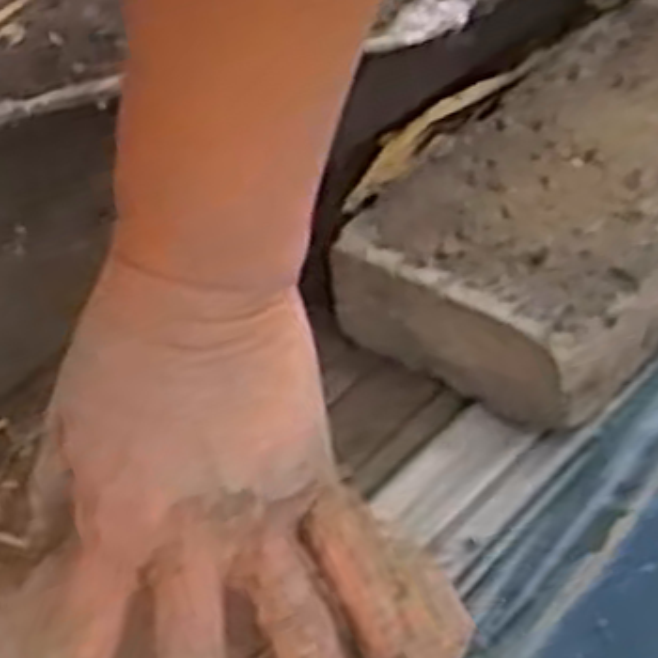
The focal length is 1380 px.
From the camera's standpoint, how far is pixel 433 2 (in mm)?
519

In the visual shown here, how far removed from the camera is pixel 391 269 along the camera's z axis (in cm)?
53.5

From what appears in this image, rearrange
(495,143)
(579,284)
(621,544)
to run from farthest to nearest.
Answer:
(495,143), (579,284), (621,544)

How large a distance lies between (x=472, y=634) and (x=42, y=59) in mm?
251

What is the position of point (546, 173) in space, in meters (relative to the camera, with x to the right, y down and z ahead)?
(0.088, -0.063, 0.570)

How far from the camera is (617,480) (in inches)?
19.62

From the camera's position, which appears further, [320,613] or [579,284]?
[579,284]

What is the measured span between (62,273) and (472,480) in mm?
172

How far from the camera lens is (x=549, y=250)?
53.0cm

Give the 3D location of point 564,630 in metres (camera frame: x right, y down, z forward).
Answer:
(0.072, 0.093, 0.436)

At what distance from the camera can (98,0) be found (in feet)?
1.654

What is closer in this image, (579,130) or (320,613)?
(320,613)

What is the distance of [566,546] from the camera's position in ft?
1.582

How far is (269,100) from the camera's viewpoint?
338mm

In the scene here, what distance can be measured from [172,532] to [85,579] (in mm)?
28

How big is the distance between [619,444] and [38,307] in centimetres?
22.1

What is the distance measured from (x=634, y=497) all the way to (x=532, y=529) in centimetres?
3.7

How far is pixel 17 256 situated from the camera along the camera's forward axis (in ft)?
1.621

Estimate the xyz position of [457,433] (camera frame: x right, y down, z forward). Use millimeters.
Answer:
(49, 40, 541)

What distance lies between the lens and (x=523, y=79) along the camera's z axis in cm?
61.2

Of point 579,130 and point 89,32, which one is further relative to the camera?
point 579,130

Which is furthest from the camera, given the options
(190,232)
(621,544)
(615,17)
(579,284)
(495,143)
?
(615,17)

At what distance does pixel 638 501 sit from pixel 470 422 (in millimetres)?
83
